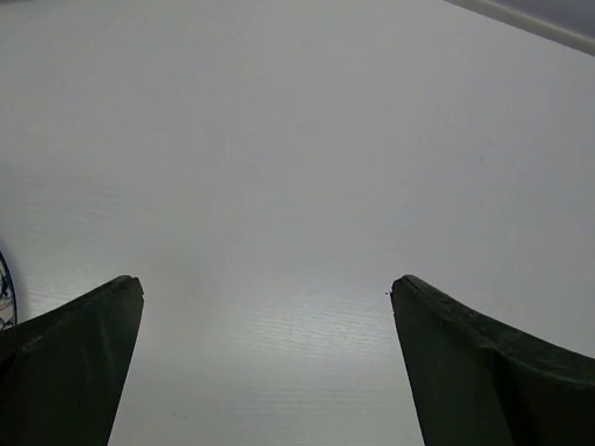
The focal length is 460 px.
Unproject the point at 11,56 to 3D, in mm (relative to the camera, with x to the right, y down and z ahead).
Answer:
(-218, -127, 342)

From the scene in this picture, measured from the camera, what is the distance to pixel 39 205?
321mm

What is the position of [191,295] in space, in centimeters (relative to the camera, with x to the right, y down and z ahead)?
(-8.0, 5.5, 34.2)

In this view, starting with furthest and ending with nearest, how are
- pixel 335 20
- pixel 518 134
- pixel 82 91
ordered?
pixel 518 134
pixel 335 20
pixel 82 91

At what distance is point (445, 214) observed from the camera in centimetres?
44.7

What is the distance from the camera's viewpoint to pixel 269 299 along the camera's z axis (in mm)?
363

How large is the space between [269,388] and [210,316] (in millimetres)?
71

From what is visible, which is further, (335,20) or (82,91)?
(335,20)

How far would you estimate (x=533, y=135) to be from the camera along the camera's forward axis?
52.5 cm

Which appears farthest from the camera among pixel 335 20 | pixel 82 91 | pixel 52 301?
pixel 335 20

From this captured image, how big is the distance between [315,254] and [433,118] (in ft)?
0.67

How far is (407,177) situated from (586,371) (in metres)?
0.38

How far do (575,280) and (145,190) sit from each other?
1.459 feet

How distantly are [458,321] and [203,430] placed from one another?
0.27 metres

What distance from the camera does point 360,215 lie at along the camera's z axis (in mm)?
412

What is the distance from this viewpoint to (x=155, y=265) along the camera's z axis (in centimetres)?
33.9

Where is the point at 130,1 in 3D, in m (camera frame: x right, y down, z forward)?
(-0.143, -0.189, 0.389)

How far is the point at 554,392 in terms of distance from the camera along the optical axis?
0.206ft

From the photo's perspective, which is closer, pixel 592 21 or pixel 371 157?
pixel 371 157

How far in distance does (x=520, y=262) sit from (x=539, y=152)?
138 mm

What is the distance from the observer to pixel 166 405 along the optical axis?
1.039 ft

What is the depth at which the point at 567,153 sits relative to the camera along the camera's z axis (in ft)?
1.76
